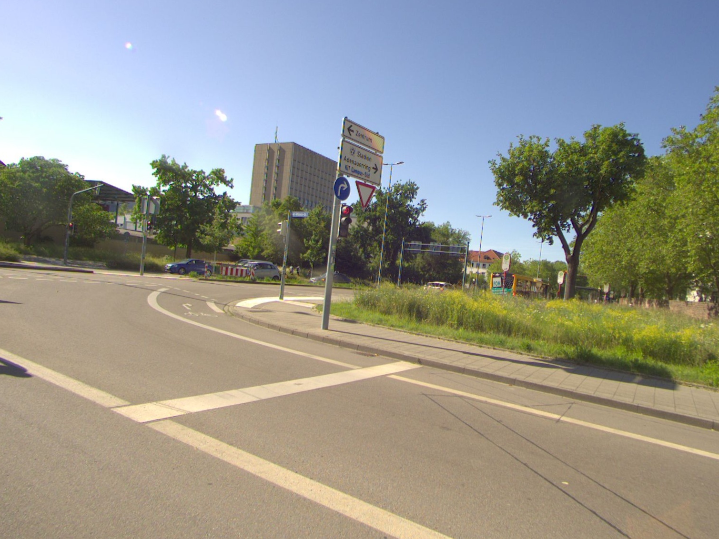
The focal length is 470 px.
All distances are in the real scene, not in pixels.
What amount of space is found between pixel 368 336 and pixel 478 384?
404 cm

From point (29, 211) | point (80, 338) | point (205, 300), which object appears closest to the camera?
point (80, 338)

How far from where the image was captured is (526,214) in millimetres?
27365

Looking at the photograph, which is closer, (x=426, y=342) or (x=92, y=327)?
(x=92, y=327)

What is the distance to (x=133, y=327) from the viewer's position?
9891 millimetres

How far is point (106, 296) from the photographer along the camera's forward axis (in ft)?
48.0

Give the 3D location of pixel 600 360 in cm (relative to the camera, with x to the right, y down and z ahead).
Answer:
(556, 202, 1056)

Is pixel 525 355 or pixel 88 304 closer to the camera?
pixel 525 355

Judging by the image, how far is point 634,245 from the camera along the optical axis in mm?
43828

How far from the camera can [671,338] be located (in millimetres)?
11431

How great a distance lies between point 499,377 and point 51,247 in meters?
47.3

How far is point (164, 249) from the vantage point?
211ft

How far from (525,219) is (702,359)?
1558cm

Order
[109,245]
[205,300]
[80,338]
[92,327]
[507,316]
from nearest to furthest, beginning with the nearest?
[80,338]
[92,327]
[507,316]
[205,300]
[109,245]

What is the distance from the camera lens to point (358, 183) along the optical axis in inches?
489

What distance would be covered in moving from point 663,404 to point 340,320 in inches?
355

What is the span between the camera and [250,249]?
216 ft

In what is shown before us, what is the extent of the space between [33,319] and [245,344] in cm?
400

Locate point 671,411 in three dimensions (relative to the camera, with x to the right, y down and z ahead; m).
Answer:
(4.97, 2.18, 7.23)

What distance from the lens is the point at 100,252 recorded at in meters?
46.1

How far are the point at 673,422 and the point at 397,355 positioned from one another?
4.96 meters

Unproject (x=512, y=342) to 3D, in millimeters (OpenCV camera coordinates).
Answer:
(4017, 1847, 12113)

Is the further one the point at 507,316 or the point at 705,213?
the point at 705,213
